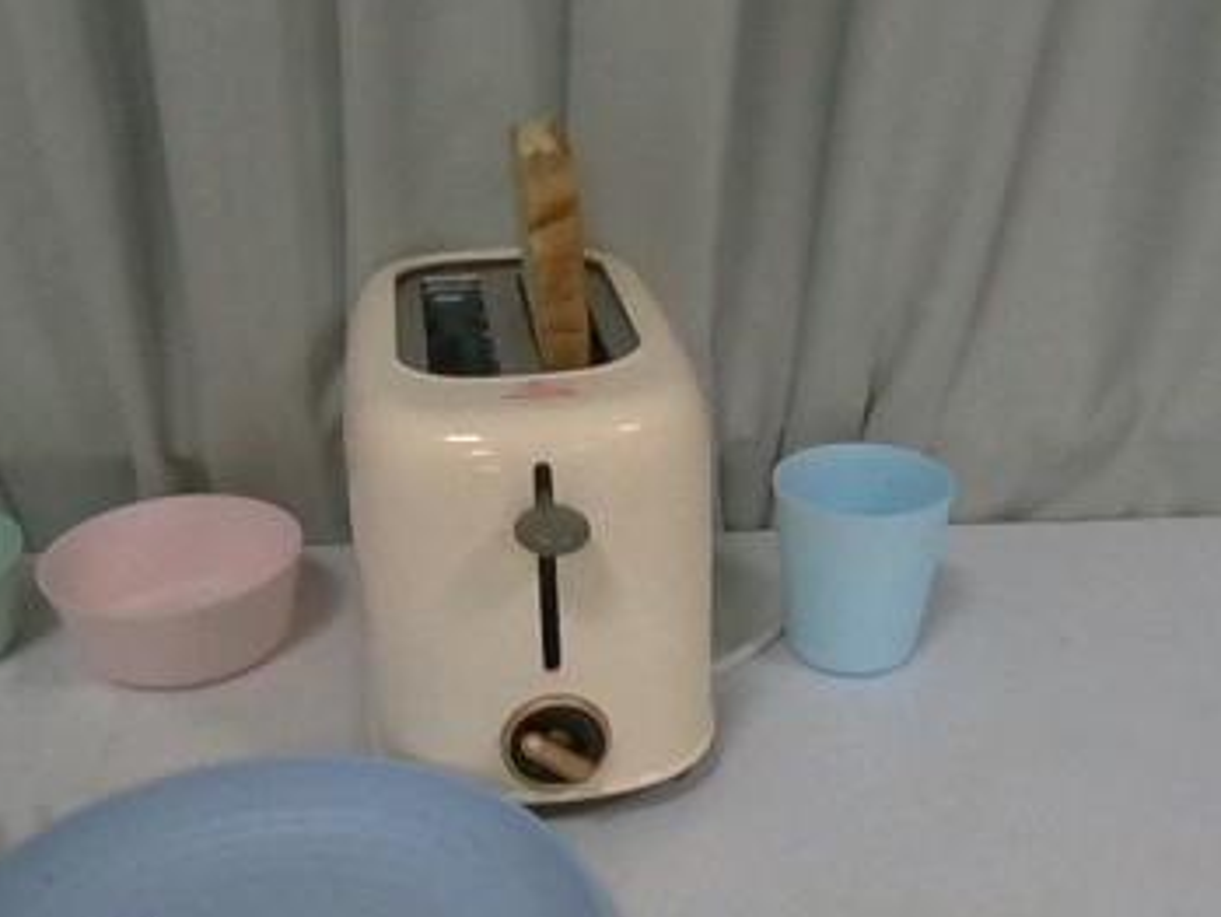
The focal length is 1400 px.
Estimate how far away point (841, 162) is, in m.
0.603
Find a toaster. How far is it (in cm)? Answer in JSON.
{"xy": [530, 505], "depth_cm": 46.3}
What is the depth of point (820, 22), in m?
0.590
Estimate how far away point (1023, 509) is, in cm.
72.6
